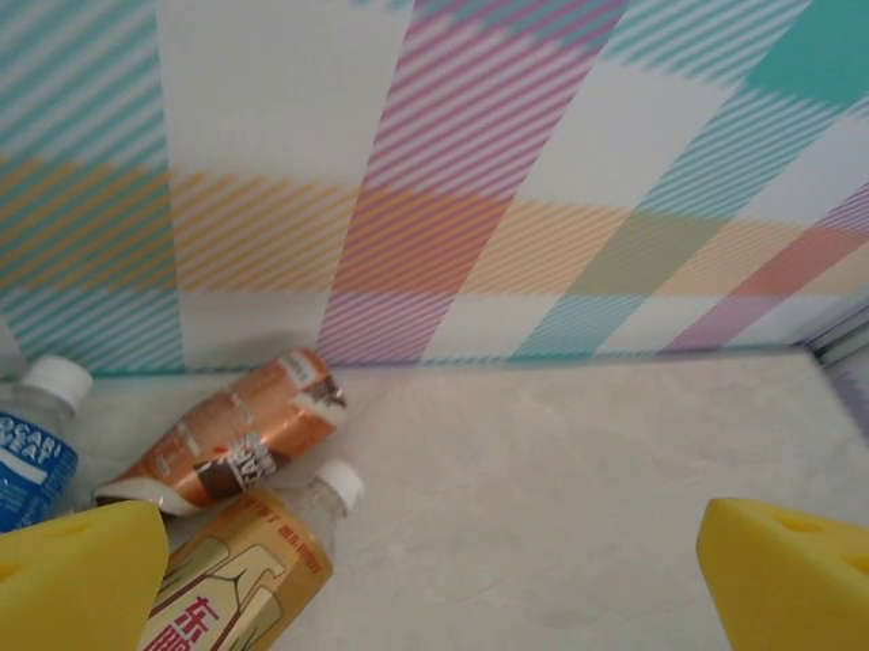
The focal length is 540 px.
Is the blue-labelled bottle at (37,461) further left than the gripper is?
yep
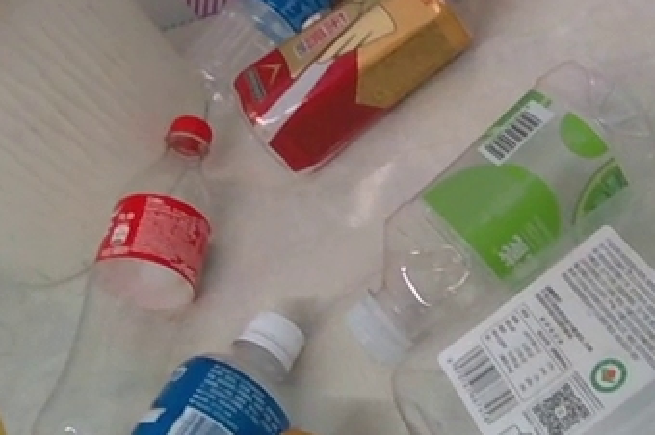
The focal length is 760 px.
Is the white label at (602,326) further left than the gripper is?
nope
